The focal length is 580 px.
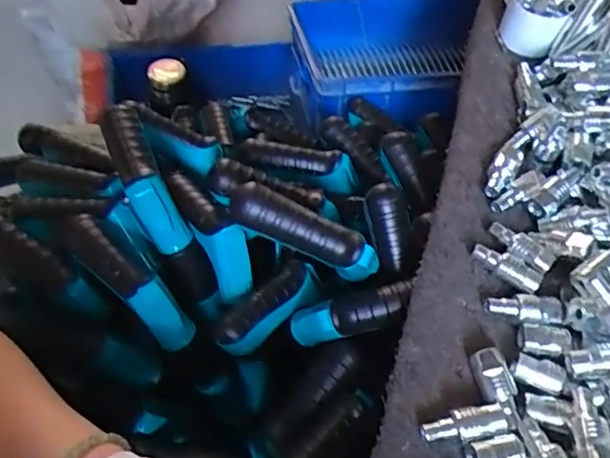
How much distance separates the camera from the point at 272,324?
50.8 cm

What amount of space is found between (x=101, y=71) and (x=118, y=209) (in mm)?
844

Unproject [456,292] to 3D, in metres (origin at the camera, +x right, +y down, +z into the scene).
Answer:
(0.112, 0.047, 0.434)

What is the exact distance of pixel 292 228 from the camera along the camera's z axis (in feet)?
1.44

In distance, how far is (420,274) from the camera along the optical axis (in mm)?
453

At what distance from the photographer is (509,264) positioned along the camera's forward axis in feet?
1.42

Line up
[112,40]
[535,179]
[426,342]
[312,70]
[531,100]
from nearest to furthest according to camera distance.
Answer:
1. [426,342]
2. [535,179]
3. [531,100]
4. [312,70]
5. [112,40]

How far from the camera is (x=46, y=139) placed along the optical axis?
0.63m

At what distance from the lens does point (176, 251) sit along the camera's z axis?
517mm

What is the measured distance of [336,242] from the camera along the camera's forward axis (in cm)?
44.5

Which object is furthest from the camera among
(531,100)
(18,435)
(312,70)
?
(312,70)

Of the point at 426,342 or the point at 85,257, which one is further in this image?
the point at 85,257

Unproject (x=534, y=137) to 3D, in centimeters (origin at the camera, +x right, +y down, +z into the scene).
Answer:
(19.7, -7.8, 50.2)

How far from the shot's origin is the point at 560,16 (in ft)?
1.81

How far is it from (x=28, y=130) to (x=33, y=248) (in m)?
0.22

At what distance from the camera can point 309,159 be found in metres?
0.60

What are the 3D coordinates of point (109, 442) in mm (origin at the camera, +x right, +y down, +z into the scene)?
(-109, 119, 325)

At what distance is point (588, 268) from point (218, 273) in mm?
299

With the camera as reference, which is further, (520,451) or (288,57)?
(288,57)

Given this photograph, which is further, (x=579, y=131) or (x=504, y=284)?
(x=579, y=131)

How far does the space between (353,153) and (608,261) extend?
302mm

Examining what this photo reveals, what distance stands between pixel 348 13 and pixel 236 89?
345 millimetres

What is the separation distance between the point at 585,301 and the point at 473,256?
0.08 metres
